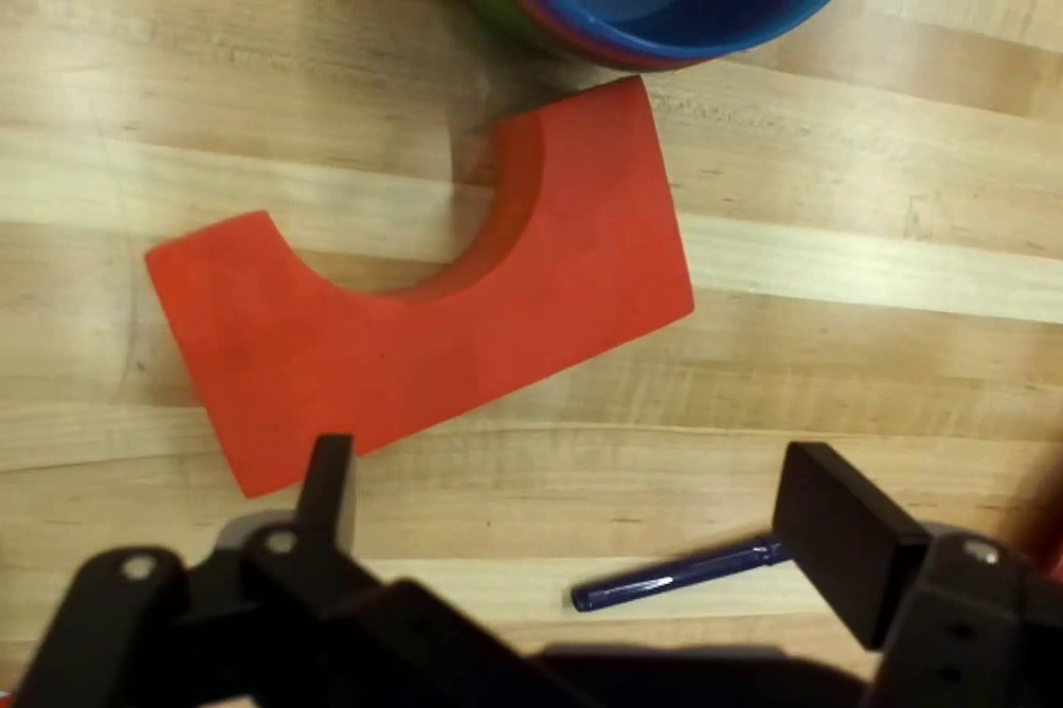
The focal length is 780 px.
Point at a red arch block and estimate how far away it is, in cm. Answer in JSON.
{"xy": [427, 355], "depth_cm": 22.1}
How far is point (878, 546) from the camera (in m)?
0.126
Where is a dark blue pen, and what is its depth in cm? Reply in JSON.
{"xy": [670, 574], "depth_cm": 30.3}
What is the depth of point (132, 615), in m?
0.095
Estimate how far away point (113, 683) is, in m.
0.085
